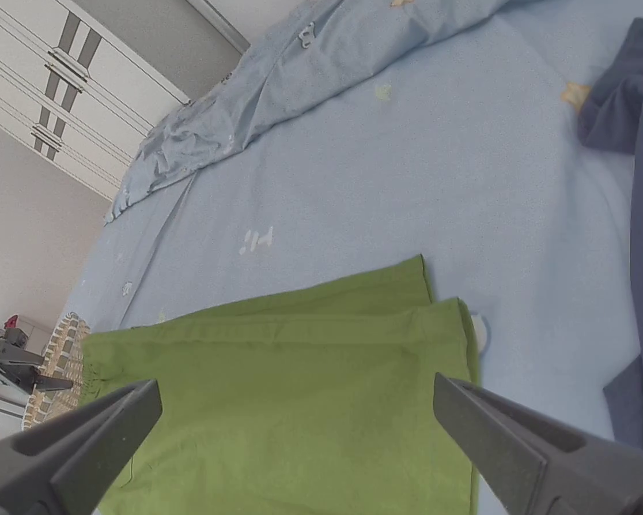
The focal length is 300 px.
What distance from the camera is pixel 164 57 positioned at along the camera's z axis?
3.249 ft

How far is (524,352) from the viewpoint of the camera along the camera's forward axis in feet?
0.464

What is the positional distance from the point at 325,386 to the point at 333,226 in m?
0.139

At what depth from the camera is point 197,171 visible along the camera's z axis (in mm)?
601

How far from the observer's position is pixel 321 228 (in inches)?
11.10

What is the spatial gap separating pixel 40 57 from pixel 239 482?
1819 mm

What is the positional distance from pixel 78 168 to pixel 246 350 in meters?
2.371

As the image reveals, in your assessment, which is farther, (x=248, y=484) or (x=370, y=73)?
(x=370, y=73)

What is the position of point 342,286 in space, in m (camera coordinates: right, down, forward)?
(0.016, 0.022, 0.231)

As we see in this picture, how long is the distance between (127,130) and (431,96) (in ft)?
5.318

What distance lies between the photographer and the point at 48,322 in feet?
8.157

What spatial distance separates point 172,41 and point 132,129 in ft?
1.729

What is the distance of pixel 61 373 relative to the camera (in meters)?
0.394

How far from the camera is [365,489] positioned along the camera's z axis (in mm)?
147

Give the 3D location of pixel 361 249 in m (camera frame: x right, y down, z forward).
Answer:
(0.032, -0.006, 0.241)

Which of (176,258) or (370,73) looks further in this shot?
(176,258)

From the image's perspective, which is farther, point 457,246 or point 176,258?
point 176,258

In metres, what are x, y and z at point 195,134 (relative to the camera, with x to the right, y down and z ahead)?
(-0.278, -0.271, 0.592)

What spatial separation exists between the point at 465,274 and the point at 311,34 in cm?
45.9

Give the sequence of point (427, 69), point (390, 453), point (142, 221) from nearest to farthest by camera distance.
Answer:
point (390, 453), point (427, 69), point (142, 221)

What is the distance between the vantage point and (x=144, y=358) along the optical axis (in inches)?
12.00

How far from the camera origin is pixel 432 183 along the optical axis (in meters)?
0.228

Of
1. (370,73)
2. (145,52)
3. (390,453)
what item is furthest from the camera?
(145,52)
